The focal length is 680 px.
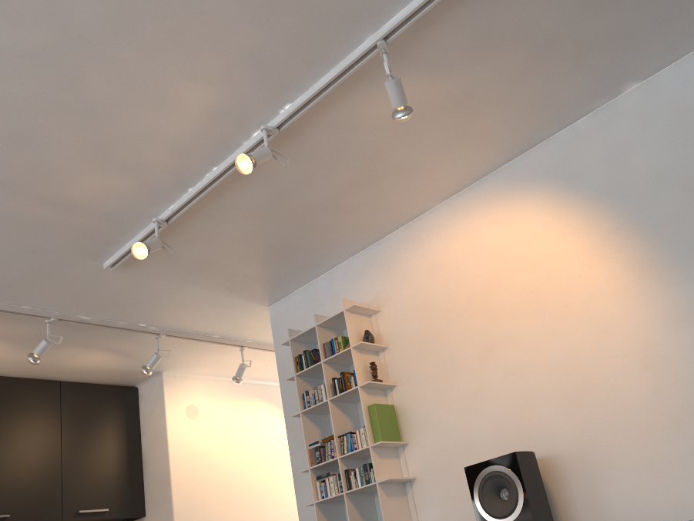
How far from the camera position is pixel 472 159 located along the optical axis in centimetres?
348

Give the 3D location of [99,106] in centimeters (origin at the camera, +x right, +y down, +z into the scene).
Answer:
(-95, -59, 268)

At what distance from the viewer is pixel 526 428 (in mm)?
3166

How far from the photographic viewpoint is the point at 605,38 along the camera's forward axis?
2831 mm

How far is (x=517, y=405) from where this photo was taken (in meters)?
3.23

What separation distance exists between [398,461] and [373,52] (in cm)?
212

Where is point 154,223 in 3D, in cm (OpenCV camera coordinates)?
(-95, -18, 341)

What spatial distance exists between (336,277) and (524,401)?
1.52 m

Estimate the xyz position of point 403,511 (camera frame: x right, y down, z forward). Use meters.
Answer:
(0.29, 1.31, 3.47)

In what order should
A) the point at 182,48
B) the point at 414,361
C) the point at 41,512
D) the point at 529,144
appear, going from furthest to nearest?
the point at 41,512, the point at 414,361, the point at 529,144, the point at 182,48

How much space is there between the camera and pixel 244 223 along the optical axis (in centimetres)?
365

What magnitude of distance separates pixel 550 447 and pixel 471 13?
1.90 meters

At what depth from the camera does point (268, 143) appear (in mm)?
2879

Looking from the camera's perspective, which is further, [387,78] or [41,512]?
[41,512]

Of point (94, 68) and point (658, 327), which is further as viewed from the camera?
point (658, 327)

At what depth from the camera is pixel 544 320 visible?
10.6 ft

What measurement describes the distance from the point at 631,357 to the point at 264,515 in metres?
3.68

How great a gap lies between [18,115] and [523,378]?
244 cm

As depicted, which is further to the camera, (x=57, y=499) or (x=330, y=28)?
(x=57, y=499)

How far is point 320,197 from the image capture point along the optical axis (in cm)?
355

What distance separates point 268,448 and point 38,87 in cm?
406

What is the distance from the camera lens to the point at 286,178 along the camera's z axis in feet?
10.9

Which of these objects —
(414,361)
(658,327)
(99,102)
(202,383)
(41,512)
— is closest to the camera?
(99,102)
